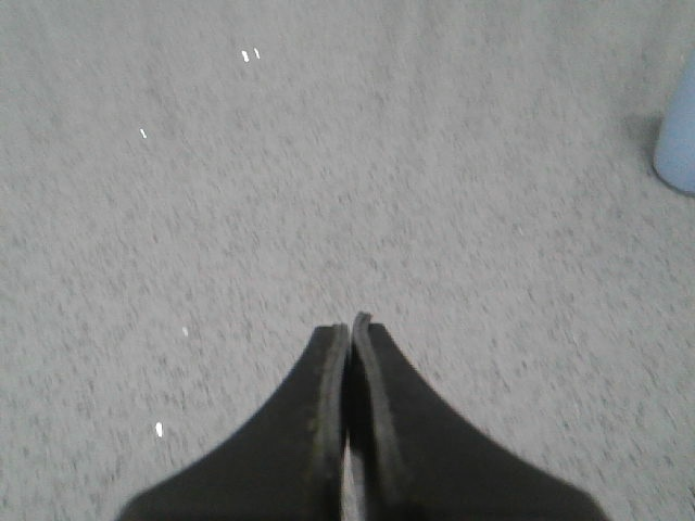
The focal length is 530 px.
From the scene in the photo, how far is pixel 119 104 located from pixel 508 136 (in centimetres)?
32.3

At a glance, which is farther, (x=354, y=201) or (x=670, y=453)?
(x=354, y=201)

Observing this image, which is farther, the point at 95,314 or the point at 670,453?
the point at 95,314

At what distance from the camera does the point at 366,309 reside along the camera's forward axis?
1.043 ft

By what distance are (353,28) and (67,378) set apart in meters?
0.412

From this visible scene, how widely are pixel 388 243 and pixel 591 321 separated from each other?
0.131 m

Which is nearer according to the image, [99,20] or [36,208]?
[36,208]

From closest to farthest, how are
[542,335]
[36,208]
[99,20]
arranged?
[542,335] → [36,208] → [99,20]

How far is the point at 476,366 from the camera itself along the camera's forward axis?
295 mm

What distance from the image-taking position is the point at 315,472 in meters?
0.065

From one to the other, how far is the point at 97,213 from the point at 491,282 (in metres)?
0.266

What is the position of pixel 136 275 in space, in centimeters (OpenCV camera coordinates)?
(-13.1, 2.4, 33.1)

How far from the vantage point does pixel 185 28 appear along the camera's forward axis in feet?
1.745

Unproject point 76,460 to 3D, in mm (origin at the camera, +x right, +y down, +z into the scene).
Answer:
(-131, 108, 258)

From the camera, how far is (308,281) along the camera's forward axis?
331mm

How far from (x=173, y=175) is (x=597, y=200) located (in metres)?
0.309

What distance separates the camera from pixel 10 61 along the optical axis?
48.8cm

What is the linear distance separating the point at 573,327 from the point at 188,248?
9.54 inches

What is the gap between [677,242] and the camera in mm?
360

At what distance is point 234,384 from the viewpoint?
0.933 feet

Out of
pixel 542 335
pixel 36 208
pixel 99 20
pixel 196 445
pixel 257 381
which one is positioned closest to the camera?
pixel 196 445

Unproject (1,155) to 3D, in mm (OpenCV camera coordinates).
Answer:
(-260, -61, 403)

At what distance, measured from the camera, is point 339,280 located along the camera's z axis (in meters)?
0.332
